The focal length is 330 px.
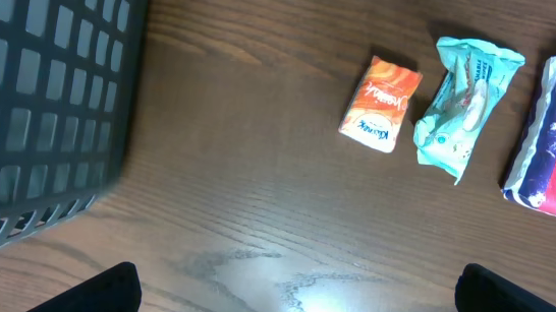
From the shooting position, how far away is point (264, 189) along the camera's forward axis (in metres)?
0.33

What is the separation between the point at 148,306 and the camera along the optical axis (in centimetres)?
35.0

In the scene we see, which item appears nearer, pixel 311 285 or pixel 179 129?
pixel 311 285

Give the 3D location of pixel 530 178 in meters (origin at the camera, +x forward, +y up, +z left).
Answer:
(0.251, -0.018, -0.202)

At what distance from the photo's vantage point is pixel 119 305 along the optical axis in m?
0.09

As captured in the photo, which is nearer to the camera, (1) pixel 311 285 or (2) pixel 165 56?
(1) pixel 311 285

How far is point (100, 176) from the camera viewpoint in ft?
1.01

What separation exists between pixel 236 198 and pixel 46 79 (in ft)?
0.60

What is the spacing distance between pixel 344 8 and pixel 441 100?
0.13 meters

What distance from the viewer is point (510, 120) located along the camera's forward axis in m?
0.30

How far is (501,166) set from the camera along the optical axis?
29.7 cm

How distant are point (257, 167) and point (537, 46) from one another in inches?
11.31

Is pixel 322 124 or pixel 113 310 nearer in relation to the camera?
pixel 113 310

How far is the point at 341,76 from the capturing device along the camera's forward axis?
321 millimetres

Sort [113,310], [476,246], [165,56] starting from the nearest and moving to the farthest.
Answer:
[113,310] < [476,246] < [165,56]

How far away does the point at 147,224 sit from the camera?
0.35 m

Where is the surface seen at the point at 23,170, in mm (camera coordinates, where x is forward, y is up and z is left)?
(214, -9, 158)

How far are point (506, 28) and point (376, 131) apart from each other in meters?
0.16

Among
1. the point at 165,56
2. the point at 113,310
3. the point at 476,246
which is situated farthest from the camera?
the point at 165,56

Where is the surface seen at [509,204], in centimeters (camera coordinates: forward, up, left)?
(29.5, -4.6, -21.7)

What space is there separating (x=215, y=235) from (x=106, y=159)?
125mm

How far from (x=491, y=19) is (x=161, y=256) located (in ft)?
1.31

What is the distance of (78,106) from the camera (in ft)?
0.84
